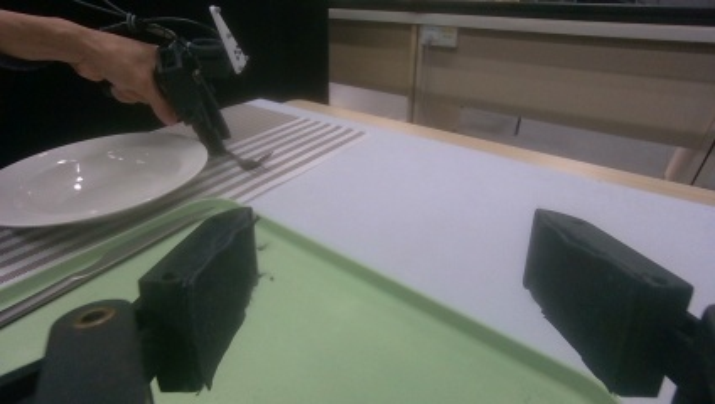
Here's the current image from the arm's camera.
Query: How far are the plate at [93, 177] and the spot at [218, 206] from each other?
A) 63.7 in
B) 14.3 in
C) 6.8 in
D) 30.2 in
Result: C) 6.8 in
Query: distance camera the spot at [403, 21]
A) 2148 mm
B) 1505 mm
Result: B) 1505 mm
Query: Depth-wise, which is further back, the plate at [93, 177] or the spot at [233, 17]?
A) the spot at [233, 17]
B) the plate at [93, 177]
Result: A) the spot at [233, 17]
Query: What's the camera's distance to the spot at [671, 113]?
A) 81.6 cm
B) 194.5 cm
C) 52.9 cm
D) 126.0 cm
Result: D) 126.0 cm
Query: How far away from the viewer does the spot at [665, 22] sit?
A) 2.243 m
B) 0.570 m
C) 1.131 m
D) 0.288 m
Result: C) 1.131 m
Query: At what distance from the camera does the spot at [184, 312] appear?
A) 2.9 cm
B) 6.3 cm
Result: B) 6.3 cm
